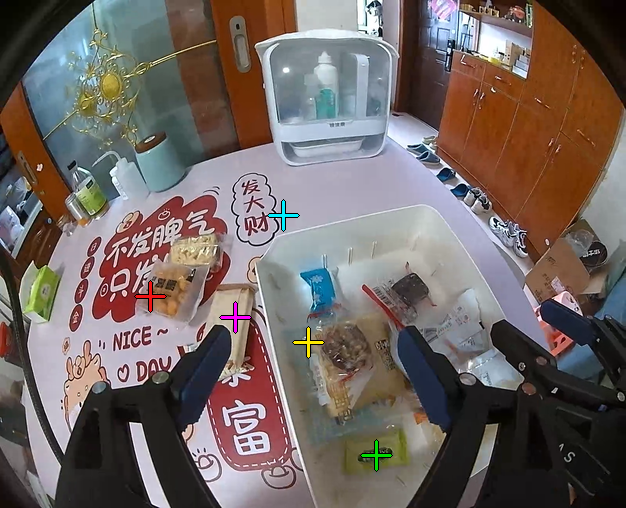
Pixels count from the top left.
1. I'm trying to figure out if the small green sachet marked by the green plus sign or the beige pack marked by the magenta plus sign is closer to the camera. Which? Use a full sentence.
Of the small green sachet marked by the green plus sign and the beige pack marked by the magenta plus sign, the lower depth value goes to the small green sachet.
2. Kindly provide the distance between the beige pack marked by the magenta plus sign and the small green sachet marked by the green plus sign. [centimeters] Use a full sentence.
The estimated distance from the small green sachet marked by the green plus sign to the beige pack marked by the magenta plus sign is 23.5 cm.
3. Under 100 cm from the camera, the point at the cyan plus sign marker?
yep
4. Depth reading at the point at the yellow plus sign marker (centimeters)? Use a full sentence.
As far as I can tell, the point at the yellow plus sign marker is 26.0 cm from the camera.
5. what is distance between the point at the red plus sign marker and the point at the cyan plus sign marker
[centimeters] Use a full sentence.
Taking depth into account, the point at the red plus sign marker and the point at the cyan plus sign marker are 25.9 cm apart.
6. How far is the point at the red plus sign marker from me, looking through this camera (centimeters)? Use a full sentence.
The z-distance from the camera to the point at the red plus sign marker is 28.5 cm.
